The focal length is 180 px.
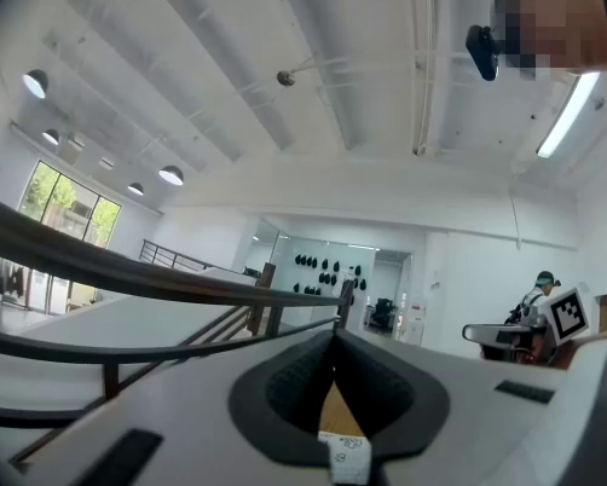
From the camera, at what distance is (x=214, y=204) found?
415.3 cm

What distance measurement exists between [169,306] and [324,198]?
8.446 ft

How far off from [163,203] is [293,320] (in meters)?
5.779

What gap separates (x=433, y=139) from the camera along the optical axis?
1.997 m

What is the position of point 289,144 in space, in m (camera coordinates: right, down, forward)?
(-0.338, -2.095, 3.614)

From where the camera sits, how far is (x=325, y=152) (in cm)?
324.2

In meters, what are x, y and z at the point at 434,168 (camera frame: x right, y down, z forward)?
(2.013, -1.181, 2.265)

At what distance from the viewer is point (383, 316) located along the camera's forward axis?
5.875 meters

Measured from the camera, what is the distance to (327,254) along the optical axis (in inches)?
185.18

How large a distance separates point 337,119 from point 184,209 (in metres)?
4.871

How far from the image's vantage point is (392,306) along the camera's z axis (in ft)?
19.142

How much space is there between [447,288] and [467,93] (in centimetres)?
246.5

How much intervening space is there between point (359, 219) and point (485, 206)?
1883 millimetres

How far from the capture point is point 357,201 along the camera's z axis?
103.95 inches

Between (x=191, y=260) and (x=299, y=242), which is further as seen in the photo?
(x=299, y=242)

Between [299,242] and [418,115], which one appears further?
[299,242]

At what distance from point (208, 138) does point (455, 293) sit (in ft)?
17.177

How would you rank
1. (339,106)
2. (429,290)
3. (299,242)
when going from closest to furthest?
(339,106)
(429,290)
(299,242)

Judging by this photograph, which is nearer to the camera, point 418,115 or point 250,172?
point 418,115

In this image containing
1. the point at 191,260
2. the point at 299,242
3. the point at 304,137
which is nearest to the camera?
the point at 304,137

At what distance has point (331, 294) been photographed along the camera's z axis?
4309 mm

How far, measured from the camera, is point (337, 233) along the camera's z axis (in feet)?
14.621

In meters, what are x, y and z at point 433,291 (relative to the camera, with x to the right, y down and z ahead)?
(2.003, 0.786, 2.348)
